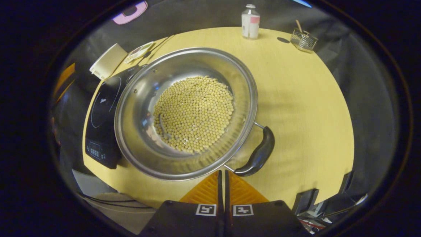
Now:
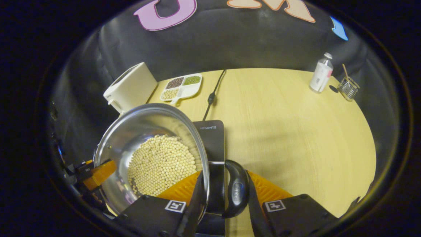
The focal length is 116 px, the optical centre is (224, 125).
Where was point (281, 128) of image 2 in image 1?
hidden
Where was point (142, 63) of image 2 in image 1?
[116, 44]
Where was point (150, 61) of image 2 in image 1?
[122, 41]
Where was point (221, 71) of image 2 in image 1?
[171, 37]
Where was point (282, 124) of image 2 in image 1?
hidden
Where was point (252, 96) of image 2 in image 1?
[178, 49]
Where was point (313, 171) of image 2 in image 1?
[196, 99]
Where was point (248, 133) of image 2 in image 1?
hidden
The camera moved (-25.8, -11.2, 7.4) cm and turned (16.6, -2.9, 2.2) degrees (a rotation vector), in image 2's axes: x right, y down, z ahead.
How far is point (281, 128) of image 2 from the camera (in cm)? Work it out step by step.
In image 1: hidden, so can't triangulate
Depth by eye ≈ 26.9 cm
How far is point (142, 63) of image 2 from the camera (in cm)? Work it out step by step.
In image 1: (116, 44)
Lens distortion: too large to triangulate
Depth by eye ≈ 29.4 cm
